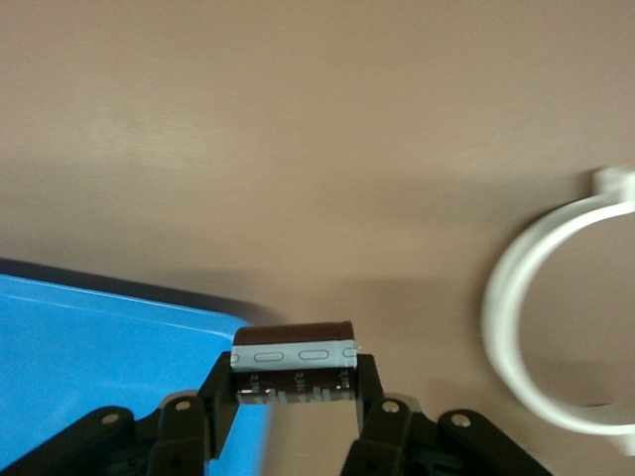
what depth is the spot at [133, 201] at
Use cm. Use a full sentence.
The distance between the camera and the spot at [133, 201] comes out to 25.7 centimeters.
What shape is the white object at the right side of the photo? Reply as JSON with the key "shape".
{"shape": "ring"}
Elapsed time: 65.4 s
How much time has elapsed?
65.4 seconds
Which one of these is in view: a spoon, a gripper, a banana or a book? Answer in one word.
Gripper
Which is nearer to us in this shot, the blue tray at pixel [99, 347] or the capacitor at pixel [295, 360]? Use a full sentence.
For the blue tray at pixel [99, 347] versus the capacitor at pixel [295, 360], closer to the camera is the capacitor.
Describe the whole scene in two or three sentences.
A black gripper holds a small dark brown cylindrical part with a pale printed stripe above a plain tan surface. A bright blue object, which looks like a tray, is at the lower left. A white curved object is partly visible at the right edge.
